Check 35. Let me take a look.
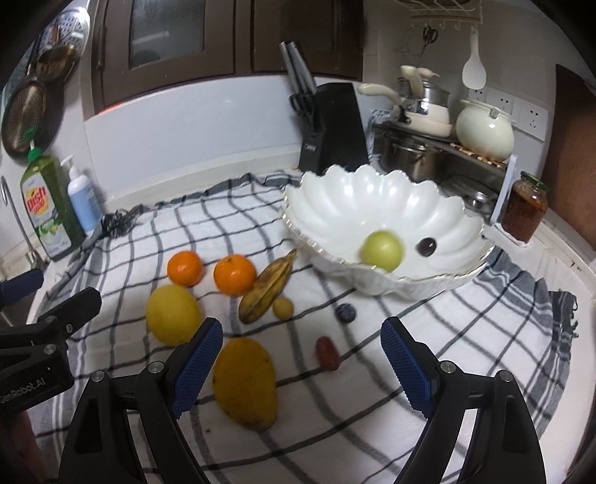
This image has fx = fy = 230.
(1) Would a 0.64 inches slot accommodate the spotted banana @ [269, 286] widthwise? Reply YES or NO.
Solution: NO.
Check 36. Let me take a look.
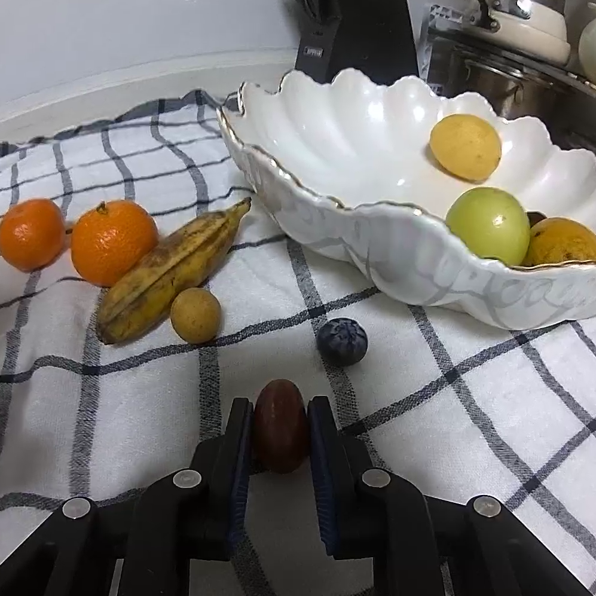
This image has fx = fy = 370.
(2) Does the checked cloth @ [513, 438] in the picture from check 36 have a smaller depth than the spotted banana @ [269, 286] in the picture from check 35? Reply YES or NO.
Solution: YES.
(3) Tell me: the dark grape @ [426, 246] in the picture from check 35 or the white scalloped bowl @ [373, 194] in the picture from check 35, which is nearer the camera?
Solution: The dark grape.
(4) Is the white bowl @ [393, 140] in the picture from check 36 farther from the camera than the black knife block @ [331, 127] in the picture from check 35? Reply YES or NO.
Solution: NO.
